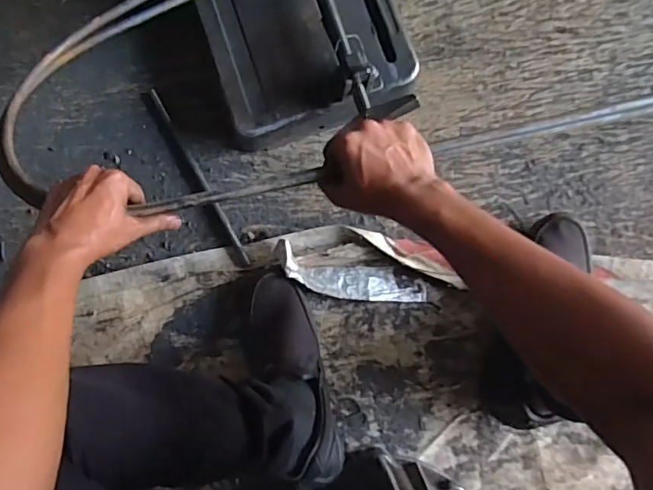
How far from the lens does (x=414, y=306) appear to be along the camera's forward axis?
0.71 meters

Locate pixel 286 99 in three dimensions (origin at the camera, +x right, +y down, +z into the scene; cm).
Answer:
(-5.5, -19.1, 67.0)

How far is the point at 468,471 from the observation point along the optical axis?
692 mm

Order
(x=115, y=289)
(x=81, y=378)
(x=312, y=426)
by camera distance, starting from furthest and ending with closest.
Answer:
(x=115, y=289) > (x=312, y=426) > (x=81, y=378)

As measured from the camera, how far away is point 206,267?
700mm

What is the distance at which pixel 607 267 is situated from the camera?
0.73m

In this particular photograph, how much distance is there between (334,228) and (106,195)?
35.0cm

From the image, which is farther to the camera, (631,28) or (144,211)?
(631,28)

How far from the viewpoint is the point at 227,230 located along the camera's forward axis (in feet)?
2.30

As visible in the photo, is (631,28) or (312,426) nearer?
(312,426)

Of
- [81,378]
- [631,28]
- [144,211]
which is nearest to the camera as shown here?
[81,378]

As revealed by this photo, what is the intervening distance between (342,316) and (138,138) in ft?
1.28

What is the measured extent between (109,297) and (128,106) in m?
0.28

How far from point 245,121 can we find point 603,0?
527 mm

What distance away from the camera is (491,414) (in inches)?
26.88

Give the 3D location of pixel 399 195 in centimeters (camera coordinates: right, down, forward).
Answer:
(6.1, -4.3, 46.6)

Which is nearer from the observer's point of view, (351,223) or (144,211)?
(144,211)

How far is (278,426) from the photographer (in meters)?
0.53

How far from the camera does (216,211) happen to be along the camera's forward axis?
0.70 metres

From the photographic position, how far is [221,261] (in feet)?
2.30

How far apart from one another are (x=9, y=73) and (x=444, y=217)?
67.4 cm

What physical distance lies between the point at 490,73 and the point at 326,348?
0.44 meters

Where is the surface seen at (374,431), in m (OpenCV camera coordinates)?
(0.058, 0.243, 0.690)
